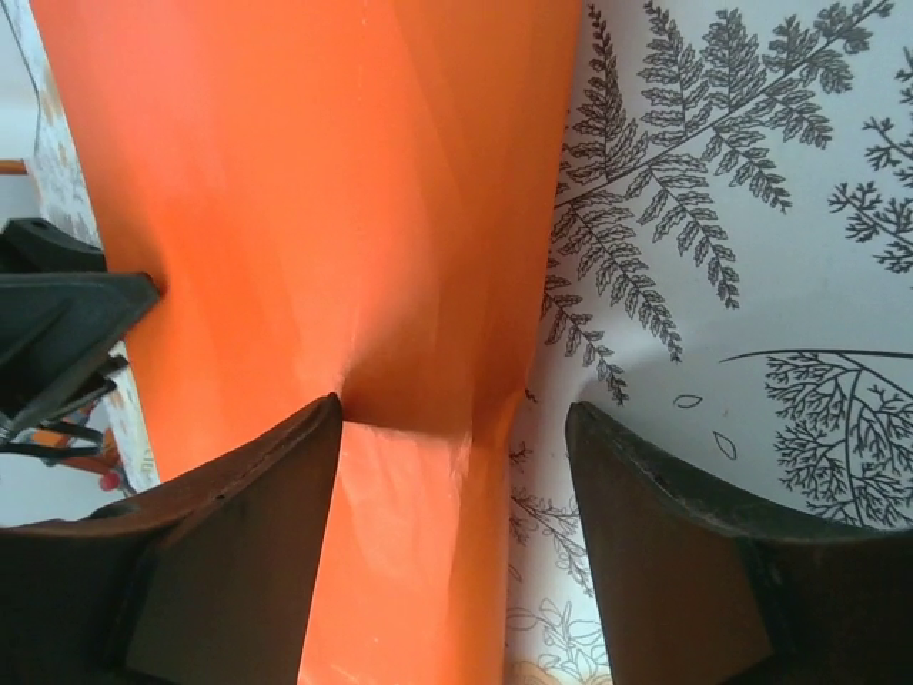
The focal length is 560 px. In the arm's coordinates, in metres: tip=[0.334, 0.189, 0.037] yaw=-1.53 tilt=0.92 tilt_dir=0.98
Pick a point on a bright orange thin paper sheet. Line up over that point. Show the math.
Bright orange thin paper sheet: at (328, 171)
Going straight down, the gripper lands at: (452, 412)
Error right in the image ≈ -0.040 m
Error up in the image ≈ 0.059 m
Image right, in the arm's axes = (cos(yaw), sin(yaw)) = (cos(-1.53), sin(-1.53)) = (0.041, -0.999)
Image up, in the arm's axes = (-sin(yaw), cos(yaw)) = (0.999, 0.041)
Move = error right × image right + error up × image up = -0.040 × (0.041, -0.999) + 0.059 × (0.999, 0.041) = (0.057, 0.042) m
Goal = tip + move = (0.334, 0.189) + (0.057, 0.042) = (0.391, 0.231) m
Length of the move = √(0.057² + 0.042²) = 0.071 m
Already lined up (within 0.02 m)? 0.071 ≥ 0.02, so no
